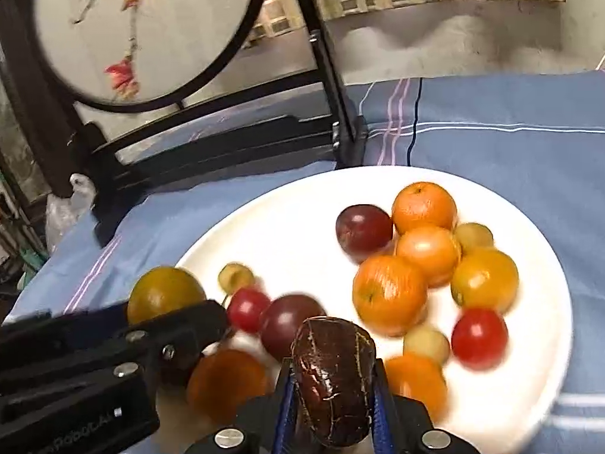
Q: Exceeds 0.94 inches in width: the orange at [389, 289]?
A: yep
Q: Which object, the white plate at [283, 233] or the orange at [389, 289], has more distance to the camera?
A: white plate
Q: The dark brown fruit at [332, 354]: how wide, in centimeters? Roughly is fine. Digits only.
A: 2
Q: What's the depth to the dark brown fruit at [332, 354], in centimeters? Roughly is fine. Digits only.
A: 11
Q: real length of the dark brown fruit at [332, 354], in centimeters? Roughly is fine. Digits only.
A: 4
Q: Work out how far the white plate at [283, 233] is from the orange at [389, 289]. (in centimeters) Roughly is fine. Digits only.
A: 13
